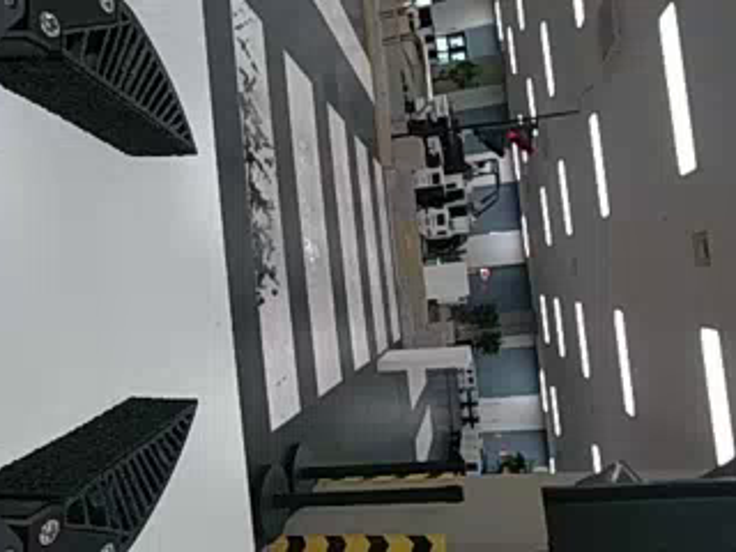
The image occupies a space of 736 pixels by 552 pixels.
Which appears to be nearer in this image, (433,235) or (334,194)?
(334,194)

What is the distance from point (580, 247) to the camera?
7673mm

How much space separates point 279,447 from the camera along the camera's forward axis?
2.510 metres

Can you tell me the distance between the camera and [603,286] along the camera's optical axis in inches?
259.02

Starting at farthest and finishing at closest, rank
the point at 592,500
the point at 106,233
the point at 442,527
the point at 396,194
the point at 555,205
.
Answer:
the point at 555,205 > the point at 396,194 > the point at 442,527 > the point at 592,500 > the point at 106,233

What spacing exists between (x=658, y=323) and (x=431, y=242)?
5.864m

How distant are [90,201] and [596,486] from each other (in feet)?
4.883

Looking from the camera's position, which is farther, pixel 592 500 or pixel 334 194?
pixel 334 194

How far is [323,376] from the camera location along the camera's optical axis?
3261 millimetres

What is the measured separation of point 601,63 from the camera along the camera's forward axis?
561.7 centimetres

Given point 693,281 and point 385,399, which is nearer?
point 693,281

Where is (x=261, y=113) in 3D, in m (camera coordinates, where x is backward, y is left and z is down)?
(-2.738, 0.587, -0.891)

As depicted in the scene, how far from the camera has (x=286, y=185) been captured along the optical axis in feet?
9.886

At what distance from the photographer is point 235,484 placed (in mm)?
589

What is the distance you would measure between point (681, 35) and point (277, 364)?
365.7 centimetres

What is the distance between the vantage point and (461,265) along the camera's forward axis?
8935 millimetres

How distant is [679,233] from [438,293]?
5.137 metres

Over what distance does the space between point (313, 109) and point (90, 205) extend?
3534mm

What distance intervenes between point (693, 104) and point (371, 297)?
309.3 cm

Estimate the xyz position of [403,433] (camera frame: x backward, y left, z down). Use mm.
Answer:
(-5910, -422, 1866)

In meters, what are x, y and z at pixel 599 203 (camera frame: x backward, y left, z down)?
(-6.396, -2.980, -0.935)

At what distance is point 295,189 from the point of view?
3161 millimetres

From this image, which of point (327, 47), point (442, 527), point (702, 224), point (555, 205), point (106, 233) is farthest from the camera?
point (555, 205)
